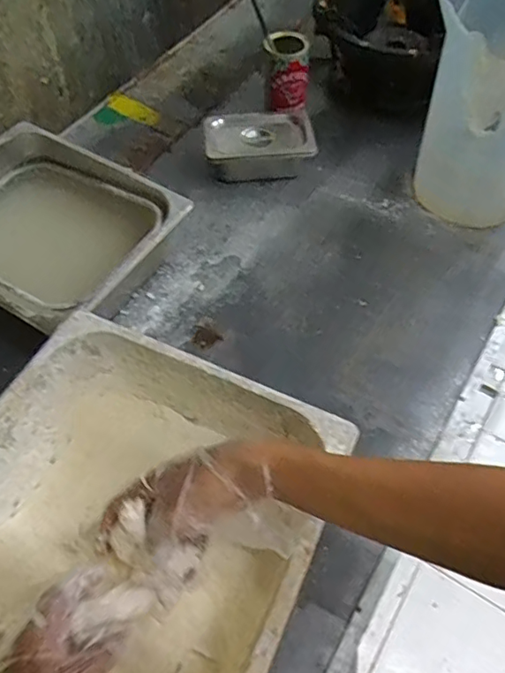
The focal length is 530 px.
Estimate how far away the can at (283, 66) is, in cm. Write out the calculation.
Edges: (286, 31), (286, 111)
Actual size ≈ 13.5 cm
Size in pixels = 111 - 31 = 80 px
Depth = focal length * actual size / size in pixels = 530 * 13.5 / 80 = 89.4 cm
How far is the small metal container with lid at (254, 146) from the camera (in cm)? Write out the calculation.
Edges: (204, 151), (317, 144)
Actual size ≈ 18.7 cm
Size in pixels = sqrt((317 - 204)^2 + (151 - 144)^2) = 113 px
Depth = focal length * actual size / size in pixels = 530 * 18.7 / 113 = 87.7 cm
